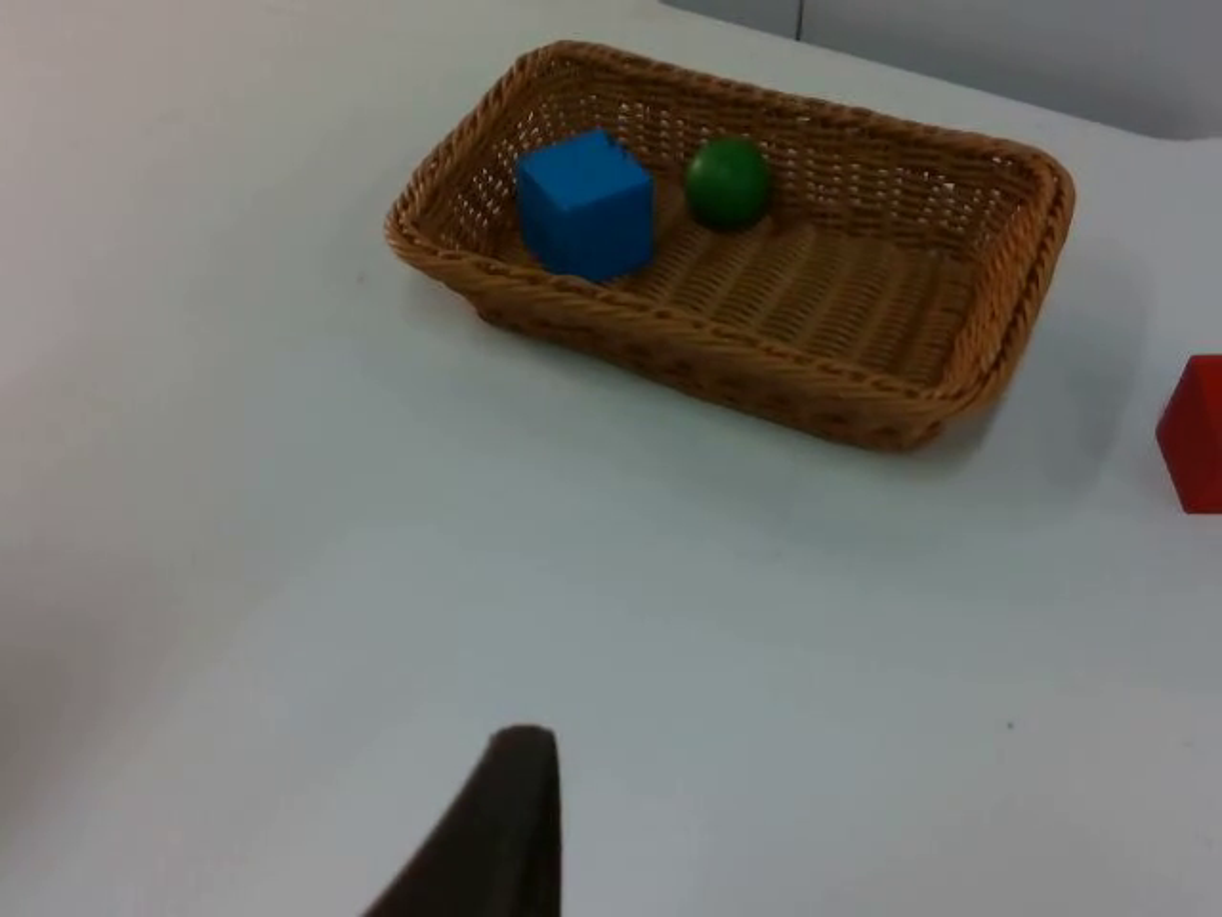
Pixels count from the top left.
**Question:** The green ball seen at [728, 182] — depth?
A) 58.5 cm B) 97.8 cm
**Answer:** A) 58.5 cm

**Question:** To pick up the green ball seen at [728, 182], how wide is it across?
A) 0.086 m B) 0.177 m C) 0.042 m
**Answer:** C) 0.042 m

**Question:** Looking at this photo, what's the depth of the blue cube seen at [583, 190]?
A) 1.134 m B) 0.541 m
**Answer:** B) 0.541 m

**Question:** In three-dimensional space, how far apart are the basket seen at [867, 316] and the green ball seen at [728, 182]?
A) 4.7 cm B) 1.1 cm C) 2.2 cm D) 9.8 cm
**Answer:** D) 9.8 cm

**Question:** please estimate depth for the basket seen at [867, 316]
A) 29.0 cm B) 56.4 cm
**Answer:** B) 56.4 cm

